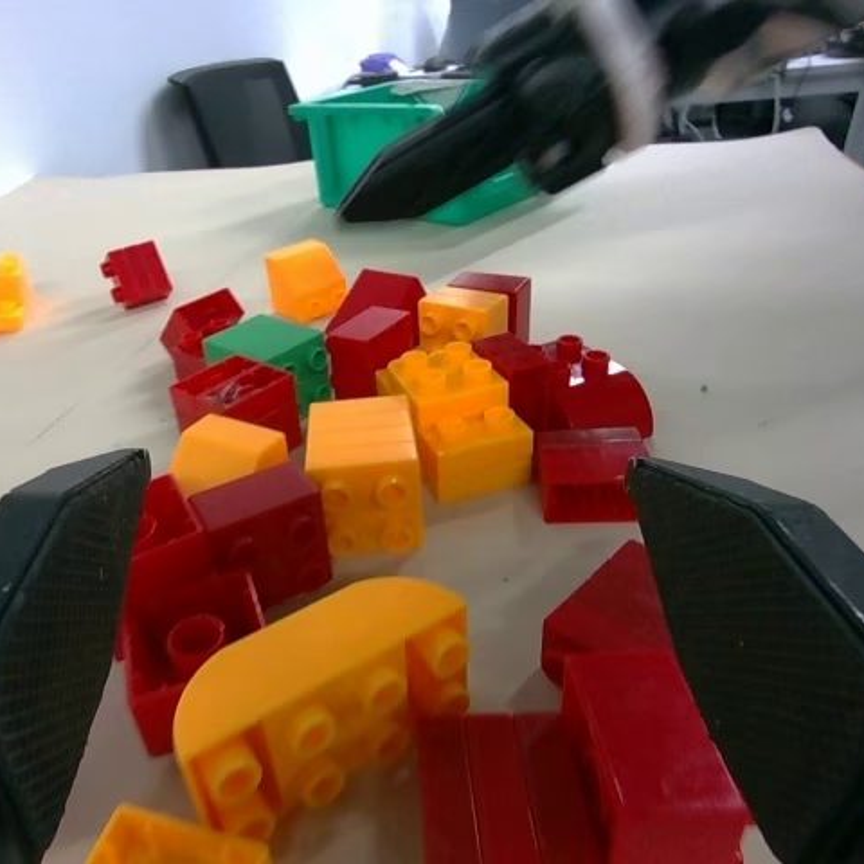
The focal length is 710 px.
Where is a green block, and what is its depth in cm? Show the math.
Location: (270, 341)
Edge pixels: (229, 328), (330, 383)
Apparent size = √((330 − 229)² + (383 − 328)²) = 115 px
Physical size ≈ 4.9 cm
Depth = focal length × physical size / apparent size = 710 × 4.9 / 115 = 30.3 cm
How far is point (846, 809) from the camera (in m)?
0.062
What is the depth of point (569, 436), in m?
0.232
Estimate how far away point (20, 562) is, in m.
0.065
